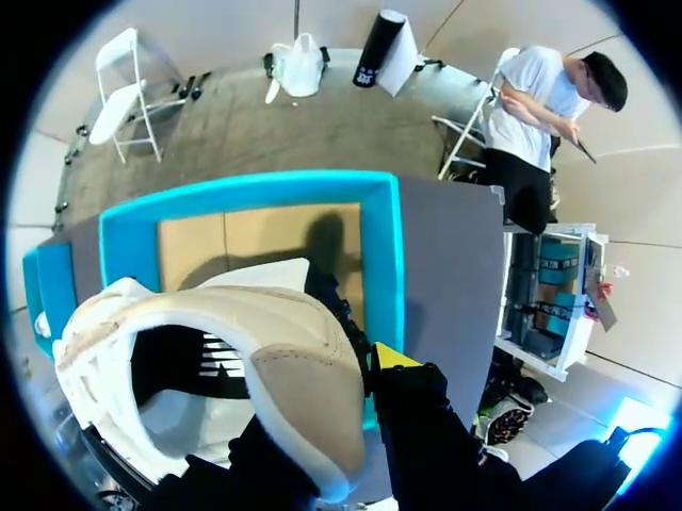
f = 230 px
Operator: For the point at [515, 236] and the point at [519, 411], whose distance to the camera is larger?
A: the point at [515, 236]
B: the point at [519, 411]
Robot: A
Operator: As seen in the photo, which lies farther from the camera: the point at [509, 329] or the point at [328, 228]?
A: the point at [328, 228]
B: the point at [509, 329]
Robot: B
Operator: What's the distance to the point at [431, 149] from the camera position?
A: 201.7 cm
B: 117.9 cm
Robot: B
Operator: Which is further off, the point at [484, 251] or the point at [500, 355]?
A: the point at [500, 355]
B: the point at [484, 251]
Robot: A
